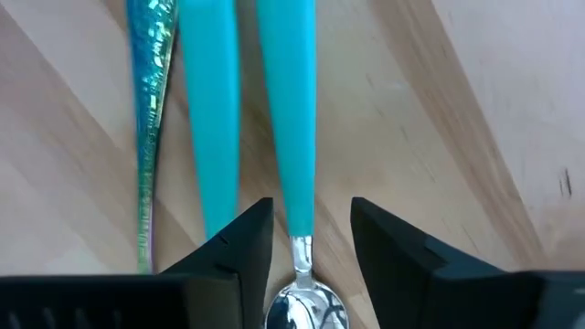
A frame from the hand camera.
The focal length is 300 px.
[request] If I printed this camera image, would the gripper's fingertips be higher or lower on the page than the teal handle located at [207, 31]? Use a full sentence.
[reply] In the camera image, the gripper's fingertips appear lower than the teal handle located at [207, 31].
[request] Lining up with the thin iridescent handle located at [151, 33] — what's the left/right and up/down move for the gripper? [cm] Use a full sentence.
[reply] The planar move that aligns the end effector with the thin iridescent handle located at [151, 33] is 6.1 centimetres to the left and 6.2 centimetres up.
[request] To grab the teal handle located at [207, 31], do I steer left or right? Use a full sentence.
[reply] Compared with the jaws, the teal handle located at [207, 31] is off to the left.
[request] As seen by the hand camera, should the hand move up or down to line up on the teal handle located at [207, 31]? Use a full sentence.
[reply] To point right at the teal handle located at [207, 31], the image-frame shift for the gripper is up.
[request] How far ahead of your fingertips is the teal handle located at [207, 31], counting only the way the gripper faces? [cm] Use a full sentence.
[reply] The teal handle located at [207, 31] lies ahead of the gripper tips, along the gripper axis, by 1.0 centimetres.
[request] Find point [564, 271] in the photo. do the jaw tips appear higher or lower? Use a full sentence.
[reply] The jaw tips are higher in the photo.
